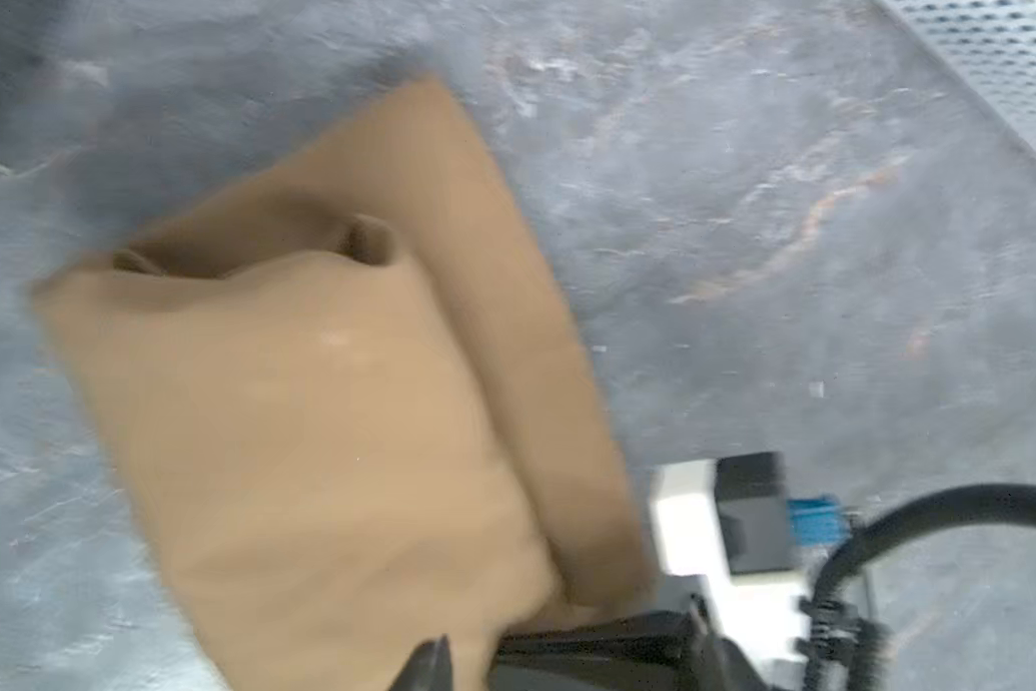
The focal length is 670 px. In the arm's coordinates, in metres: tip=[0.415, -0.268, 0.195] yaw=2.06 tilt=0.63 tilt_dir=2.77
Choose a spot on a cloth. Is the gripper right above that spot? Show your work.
Cloth: at (320, 350)
Going straight down, the gripper lands at: (362, 410)
Offset right in the image ≈ -0.012 m
Offset up in the image ≈ 0.019 m
Image right, in the arm's axes = (cos(yaw), sin(yaw)) = (cos(2.06), sin(2.06)) = (-0.470, 0.883)
Image up, in the arm's axes = (-sin(yaw), cos(yaw)) = (-0.883, -0.470)
Move = offset right * image right + offset up * image up = -0.012 * (-0.470, 0.883) + 0.019 * (-0.883, -0.470) = (-0.011, -0.020) m
New position = tip + move = (0.415, -0.268) + (-0.011, -0.020) = (0.404, -0.288) m
Distance to move = sqrt((-0.011)^2 + (-0.020)^2) = 0.023 m
Lined up (within 0.02 m)? 0.023 >= 0.02, so no
